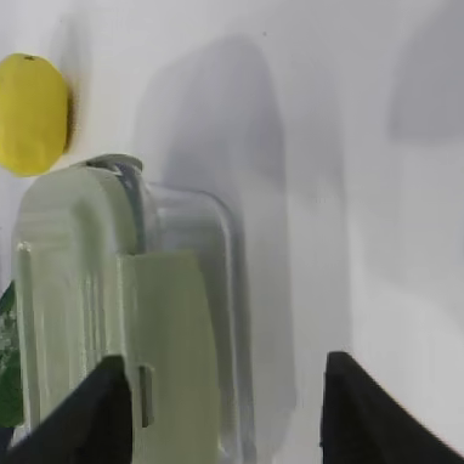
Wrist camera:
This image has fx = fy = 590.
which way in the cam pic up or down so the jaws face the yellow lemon In the picture, up.
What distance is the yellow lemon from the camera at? The yellow lemon sits about 308 mm away.
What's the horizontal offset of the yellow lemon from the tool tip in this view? Probably 96 mm left.
